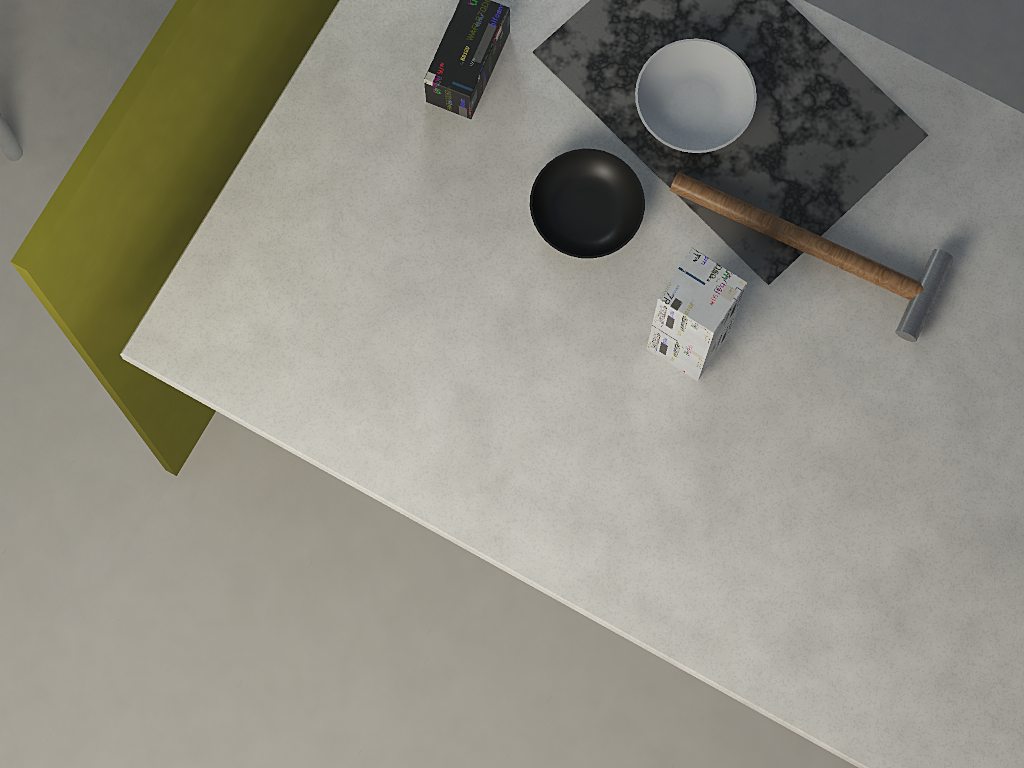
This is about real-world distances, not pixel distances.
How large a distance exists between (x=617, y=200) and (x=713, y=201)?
0.114 meters

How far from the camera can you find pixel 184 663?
3.419 m

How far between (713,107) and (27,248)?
843 mm

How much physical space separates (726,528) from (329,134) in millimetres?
666

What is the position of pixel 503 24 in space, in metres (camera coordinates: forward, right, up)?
(2.710, -0.010, 0.424)

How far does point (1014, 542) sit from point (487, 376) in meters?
0.635

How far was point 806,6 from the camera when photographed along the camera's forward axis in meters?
2.789

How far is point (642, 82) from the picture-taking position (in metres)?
2.737

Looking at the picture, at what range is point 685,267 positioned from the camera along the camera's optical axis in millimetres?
2485

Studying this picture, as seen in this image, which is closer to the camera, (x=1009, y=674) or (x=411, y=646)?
(x=1009, y=674)

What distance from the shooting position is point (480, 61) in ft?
8.830

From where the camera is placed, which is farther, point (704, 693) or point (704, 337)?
point (704, 693)

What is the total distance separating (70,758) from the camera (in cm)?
338.6

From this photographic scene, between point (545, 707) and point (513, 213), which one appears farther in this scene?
point (545, 707)

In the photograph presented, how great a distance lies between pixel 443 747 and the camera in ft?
11.120

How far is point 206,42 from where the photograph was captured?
8.468 feet

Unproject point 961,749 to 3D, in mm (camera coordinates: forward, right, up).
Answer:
(2579, 504, -410)
